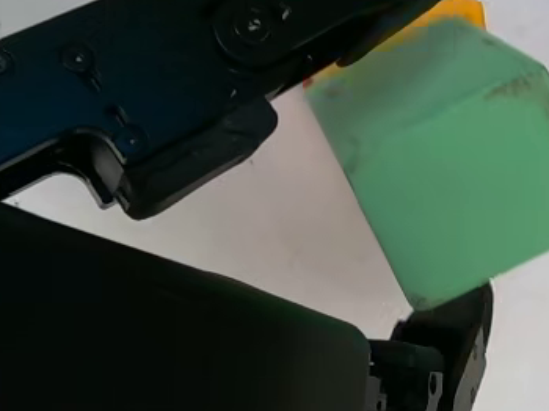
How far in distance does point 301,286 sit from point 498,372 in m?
0.146

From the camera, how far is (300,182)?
0.951 feet

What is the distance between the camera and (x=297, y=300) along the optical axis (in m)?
0.324

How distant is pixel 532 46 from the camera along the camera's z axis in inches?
10.60

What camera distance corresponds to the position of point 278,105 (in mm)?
269

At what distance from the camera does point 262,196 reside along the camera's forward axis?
0.291 meters

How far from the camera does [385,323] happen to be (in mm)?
340

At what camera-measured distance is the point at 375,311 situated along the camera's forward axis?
335mm

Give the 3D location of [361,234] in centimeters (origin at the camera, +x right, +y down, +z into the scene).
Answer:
(4.4, 1.4, 30.9)

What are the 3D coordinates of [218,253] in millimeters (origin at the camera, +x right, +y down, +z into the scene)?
(-27, 23, 304)

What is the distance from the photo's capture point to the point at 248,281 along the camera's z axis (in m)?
0.314

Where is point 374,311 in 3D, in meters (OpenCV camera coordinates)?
(0.054, 0.057, 0.335)

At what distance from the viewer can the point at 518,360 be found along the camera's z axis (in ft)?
1.212
